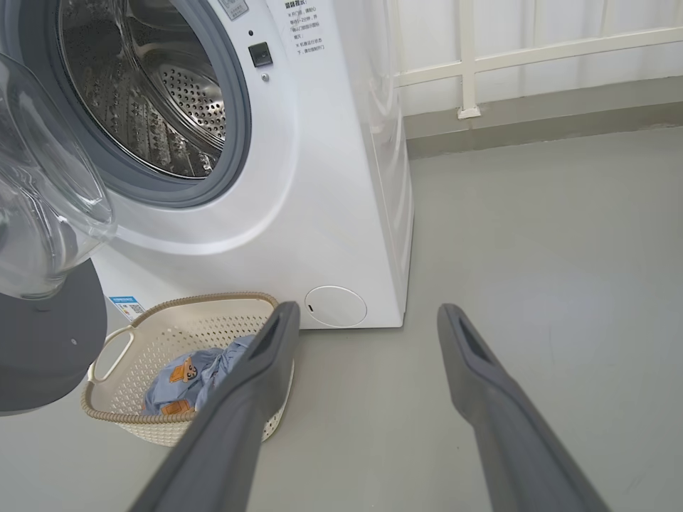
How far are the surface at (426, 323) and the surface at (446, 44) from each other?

roughly 33.8 inches

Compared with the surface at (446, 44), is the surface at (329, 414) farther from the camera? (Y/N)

N

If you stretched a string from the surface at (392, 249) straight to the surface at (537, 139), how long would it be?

roughly 30.8 inches

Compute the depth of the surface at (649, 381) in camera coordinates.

roughly 16.8 inches

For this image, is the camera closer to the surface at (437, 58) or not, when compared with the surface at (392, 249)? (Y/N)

N

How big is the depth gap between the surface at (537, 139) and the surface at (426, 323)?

roughly 16.0 inches

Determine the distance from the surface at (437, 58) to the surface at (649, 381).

roughly 38.6 inches

